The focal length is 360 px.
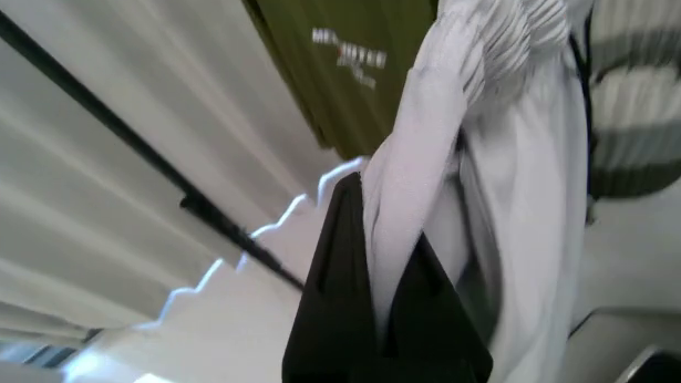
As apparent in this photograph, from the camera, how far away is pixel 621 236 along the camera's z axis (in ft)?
3.26

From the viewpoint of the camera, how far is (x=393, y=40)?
0.50 meters

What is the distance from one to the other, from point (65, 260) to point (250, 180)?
0.66 metres

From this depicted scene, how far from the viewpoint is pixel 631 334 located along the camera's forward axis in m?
0.66

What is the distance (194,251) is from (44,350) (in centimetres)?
77.0

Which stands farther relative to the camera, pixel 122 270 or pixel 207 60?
pixel 122 270

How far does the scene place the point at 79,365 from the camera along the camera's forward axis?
1.47m

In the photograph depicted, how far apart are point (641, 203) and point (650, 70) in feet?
1.57

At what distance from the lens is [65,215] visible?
3.486ft

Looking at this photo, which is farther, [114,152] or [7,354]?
[7,354]

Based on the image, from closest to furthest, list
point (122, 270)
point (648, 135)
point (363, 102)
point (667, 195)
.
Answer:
point (363, 102) → point (648, 135) → point (667, 195) → point (122, 270)

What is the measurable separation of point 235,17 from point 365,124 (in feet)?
1.99

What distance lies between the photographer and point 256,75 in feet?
3.70

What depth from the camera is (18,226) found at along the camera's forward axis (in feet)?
3.37

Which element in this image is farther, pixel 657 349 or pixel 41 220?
pixel 41 220

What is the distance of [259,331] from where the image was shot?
125.2cm

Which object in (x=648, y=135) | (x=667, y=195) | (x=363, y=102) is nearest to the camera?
(x=363, y=102)

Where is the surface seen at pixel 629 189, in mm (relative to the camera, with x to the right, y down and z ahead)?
(790, -4, 985)

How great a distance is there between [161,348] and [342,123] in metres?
1.22

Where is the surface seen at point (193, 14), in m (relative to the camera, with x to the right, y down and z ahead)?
(-0.395, -0.473, 0.949)

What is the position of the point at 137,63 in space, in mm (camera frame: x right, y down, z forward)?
(-546, -345, 949)

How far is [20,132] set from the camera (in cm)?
90.1

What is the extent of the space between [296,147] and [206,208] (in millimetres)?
791
